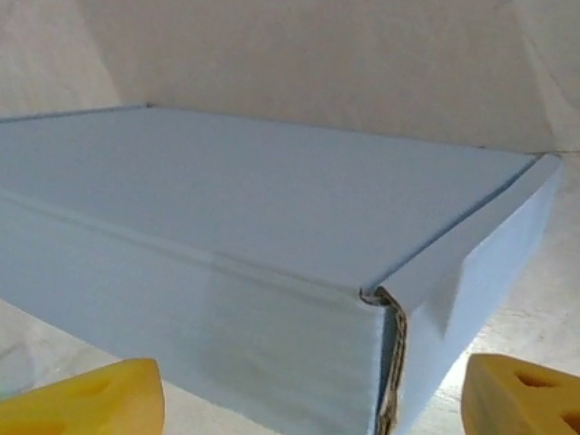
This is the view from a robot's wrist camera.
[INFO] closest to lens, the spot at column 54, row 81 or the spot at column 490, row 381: the spot at column 490, row 381
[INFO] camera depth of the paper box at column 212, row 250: 9 cm
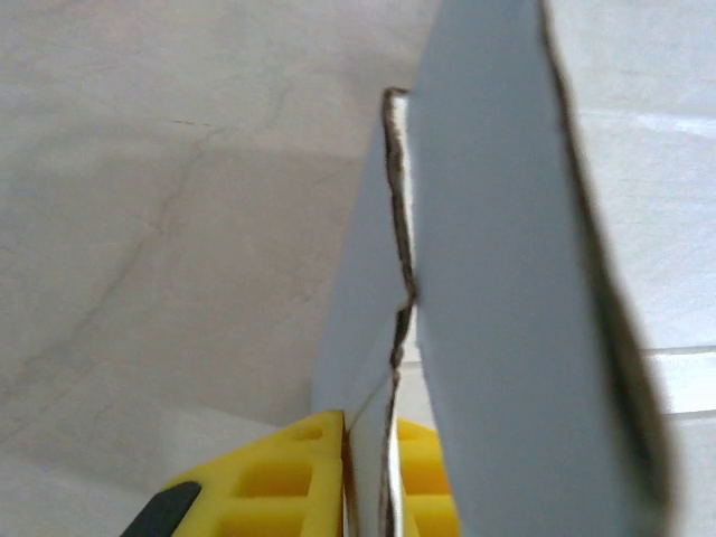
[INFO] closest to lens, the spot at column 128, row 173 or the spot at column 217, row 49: the spot at column 128, row 173
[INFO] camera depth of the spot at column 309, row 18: 30 cm
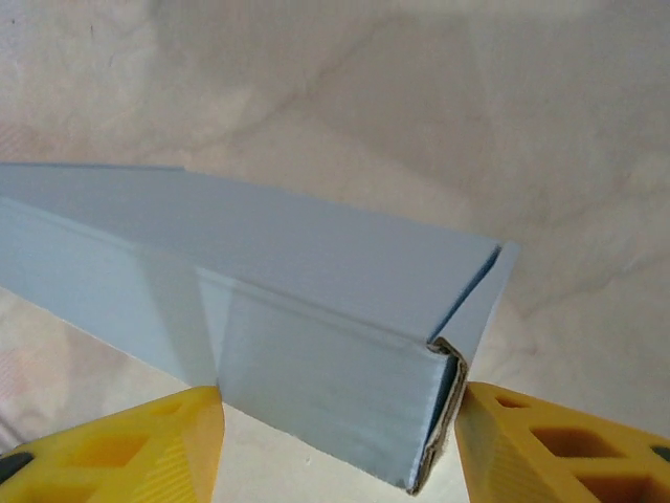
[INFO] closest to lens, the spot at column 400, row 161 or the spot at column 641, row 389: the spot at column 641, row 389
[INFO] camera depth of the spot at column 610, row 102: 17 cm
